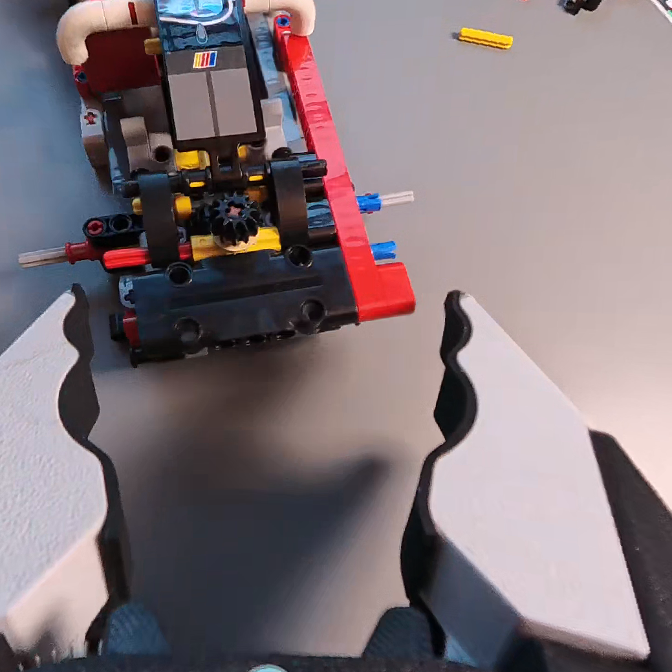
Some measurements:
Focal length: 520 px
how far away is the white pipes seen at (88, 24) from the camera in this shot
5.5 in
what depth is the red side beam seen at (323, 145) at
6.2 in
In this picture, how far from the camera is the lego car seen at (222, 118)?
5.3 in
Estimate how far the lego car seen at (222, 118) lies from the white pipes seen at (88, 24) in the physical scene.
2.0 in
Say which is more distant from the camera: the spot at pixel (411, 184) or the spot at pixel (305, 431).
the spot at pixel (411, 184)
